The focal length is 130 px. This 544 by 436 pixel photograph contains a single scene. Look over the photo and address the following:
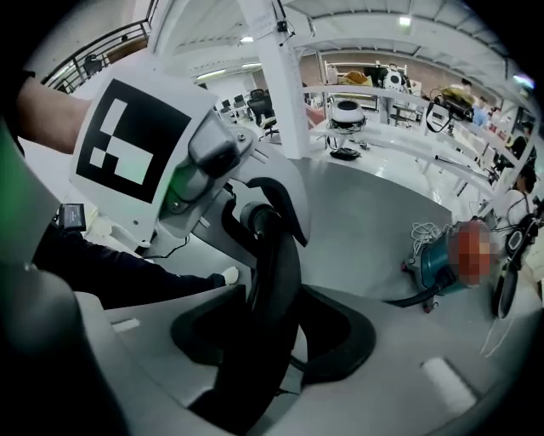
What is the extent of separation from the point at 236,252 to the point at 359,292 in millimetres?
775

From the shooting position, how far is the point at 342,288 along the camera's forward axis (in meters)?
0.613

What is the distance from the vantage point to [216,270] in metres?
0.877

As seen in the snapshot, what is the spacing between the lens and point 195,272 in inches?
36.13

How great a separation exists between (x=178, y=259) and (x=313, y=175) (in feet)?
4.997

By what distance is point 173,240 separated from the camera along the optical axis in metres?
1.243

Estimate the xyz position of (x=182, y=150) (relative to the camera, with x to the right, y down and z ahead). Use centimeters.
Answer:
(-5.5, -4.3, 6.3)

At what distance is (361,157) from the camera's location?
136.3 centimetres

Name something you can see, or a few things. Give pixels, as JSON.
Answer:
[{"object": "hose", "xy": [280, 264]}]

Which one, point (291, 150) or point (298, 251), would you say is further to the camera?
point (291, 150)

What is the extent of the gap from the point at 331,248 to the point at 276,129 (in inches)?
128.18

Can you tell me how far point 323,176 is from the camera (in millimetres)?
1144

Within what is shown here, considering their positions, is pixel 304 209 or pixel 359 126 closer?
pixel 304 209

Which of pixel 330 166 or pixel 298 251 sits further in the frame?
pixel 330 166

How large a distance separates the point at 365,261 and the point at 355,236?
0.178 m

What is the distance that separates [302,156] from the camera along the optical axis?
4.495 feet

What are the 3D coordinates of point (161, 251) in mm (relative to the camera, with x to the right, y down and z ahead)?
(-1290, 359, 1199)

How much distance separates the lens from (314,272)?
2.311ft
